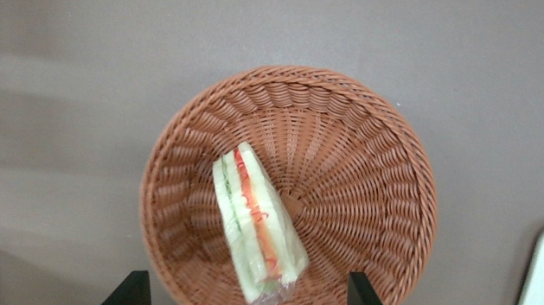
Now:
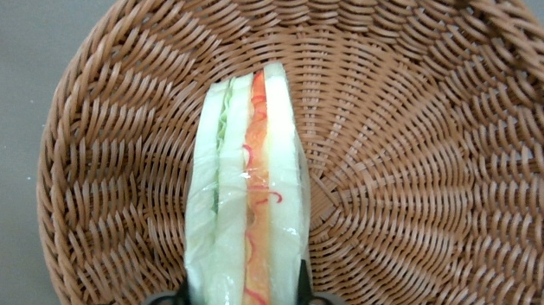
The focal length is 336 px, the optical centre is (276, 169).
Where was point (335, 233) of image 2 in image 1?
[307, 221]
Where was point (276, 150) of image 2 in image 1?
[255, 194]
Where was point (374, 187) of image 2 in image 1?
[321, 189]
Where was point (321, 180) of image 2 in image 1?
[290, 193]
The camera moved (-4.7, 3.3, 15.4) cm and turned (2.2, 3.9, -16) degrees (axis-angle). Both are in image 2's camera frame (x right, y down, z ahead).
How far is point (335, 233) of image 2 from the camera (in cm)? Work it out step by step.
Match in image 1: (307, 221)
Lens distortion: small
With the camera's turn undone = (307, 221) rotated by (-2.2, -3.9, 16) degrees = (267, 237)
Disparity in x = 267 − 335 = -68 px
Pixels from centre = 267 − 276 = -9 px
Depth = (focal length × move right − pixels from centre × move ahead) ÷ disparity = (336 × (-4.7) − (-9) × 15.4) ÷ (-68) = (-1579.2 − (-138.6)) ÷ (-68) = -1440.6 ÷ (-68) = 21.2 cm
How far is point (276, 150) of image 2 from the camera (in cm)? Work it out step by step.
Match in image 1: (255, 194)
Lens distortion: small
With the camera's turn undone = (255, 194) rotated by (-2.2, -3.9, 16) degrees = (224, 197)
Disparity in x = 224 − 276 = -52 px
Pixels from centre = 224 − 276 = -52 px
Depth = (focal length × move right − pixels from centre × move ahead) ÷ disparity = (336 × (-4.7) − (-52) × 15.4) ÷ (-52) = (-1579.2 − (-800.8)) ÷ (-52) = -778.4 ÷ (-52) = 15.0 cm
